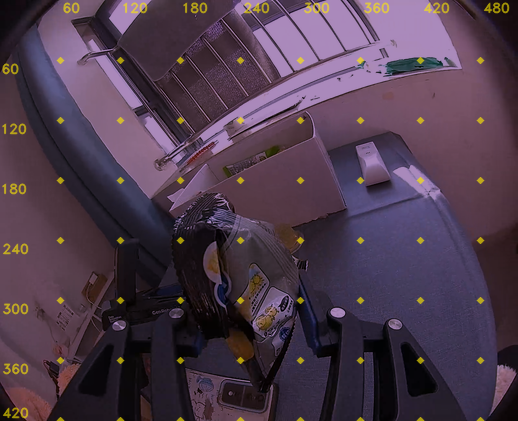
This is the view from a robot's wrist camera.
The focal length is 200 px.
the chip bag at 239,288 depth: 8.2 centimetres
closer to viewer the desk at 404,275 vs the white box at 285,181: the desk
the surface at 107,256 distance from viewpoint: 88.4 centimetres
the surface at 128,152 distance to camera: 74.7 centimetres
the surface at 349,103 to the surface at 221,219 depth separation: 27.1 centimetres
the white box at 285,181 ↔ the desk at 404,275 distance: 19.0 centimetres
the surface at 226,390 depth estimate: 15.7 centimetres
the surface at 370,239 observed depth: 21.5 centimetres
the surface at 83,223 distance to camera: 79.3 centimetres
